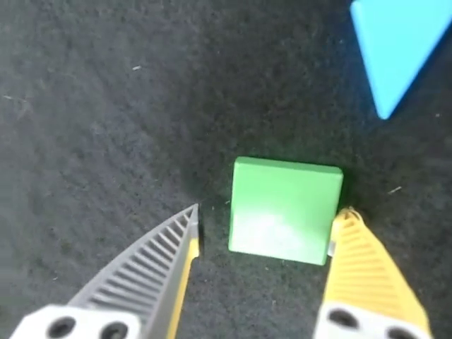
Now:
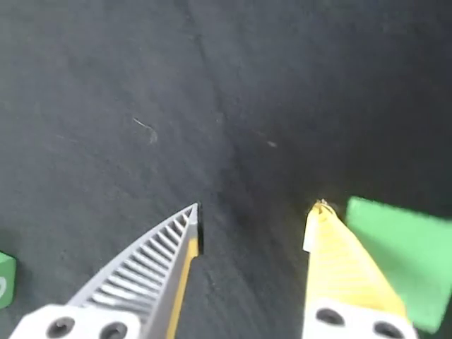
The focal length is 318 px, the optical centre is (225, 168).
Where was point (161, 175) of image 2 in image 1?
[28, 175]
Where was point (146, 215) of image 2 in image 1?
[35, 222]
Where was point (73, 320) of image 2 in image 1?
on the gripper
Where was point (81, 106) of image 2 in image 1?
out of view
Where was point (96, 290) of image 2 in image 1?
on the gripper
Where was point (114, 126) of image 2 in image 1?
out of view
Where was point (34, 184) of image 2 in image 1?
out of view
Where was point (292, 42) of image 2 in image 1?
out of view
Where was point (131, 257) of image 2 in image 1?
on the gripper
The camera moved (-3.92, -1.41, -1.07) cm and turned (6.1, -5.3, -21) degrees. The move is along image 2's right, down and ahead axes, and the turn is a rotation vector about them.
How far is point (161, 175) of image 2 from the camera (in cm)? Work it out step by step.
Match in image 1: (28, 175)
Lens distortion: small
Without the rotation = (28, 175) rotated by (-6.1, 5.3, 21) degrees = (71, 145)
Shift in x = 71 - 161 = -90 px
Pixels from centre = 71 - 225 = -154 px
Depth = (focal length × move right - pixels from centre × move ahead) / shift = (318 × (-3.92) - (-154) × (-1.07)) / (-90) = (-1246.56 - 164.78) / (-90) = -1411.34 / (-90) = 15.7 cm
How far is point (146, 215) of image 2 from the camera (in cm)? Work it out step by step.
Match in image 1: (35, 222)
Lens distortion: small
Without the rotation = (35, 222) rotated by (-6.1, 5.3, 21) degrees = (58, 189)
Shift in x = 58 - 146 = -88 px
Pixels from centre = 58 - 225 = -167 px
Depth = (focal length × move right - pixels from centre × move ahead) / shift = (318 × (-3.92) - (-167) × (-1.07)) / (-88) = (-1246.56 - 178.69) / (-88) = -1425.25 / (-88) = 16.2 cm
